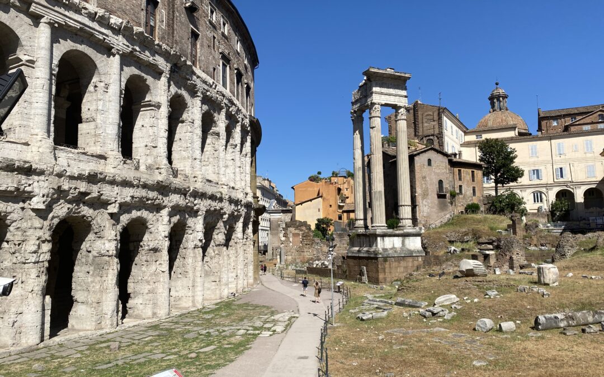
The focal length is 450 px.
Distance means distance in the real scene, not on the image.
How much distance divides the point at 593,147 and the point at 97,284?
2617 inches

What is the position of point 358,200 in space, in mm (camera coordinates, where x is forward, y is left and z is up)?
(34156, -4318, -893)

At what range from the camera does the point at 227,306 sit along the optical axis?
22188mm

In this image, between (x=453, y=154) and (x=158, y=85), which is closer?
(x=158, y=85)

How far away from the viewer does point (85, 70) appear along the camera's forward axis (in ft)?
57.5

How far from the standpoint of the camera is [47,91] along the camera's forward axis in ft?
49.5

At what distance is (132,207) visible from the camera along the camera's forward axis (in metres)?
18.1

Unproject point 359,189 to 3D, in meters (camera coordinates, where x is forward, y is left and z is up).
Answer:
(34.19, -4.41, -0.04)

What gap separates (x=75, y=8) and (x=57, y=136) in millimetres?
6391

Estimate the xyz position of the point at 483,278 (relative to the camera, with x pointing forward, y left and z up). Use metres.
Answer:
(21.53, -8.70, -4.32)

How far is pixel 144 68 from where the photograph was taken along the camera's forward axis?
19.5m

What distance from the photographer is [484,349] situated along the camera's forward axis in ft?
40.3

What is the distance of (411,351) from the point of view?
12.4m

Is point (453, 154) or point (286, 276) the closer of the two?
point (286, 276)

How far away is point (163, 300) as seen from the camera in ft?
63.3

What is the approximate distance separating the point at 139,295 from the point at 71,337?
3.94 meters

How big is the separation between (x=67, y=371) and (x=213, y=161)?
50.2ft

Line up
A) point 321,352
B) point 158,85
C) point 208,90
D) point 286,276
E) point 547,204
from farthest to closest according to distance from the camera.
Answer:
point 547,204 > point 286,276 > point 208,90 > point 158,85 > point 321,352

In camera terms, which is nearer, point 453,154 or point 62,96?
point 62,96

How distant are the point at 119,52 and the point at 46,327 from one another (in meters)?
10.6

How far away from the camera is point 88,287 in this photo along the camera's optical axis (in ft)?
53.9

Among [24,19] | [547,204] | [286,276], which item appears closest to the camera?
[24,19]

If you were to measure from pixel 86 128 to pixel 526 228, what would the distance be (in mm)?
41002
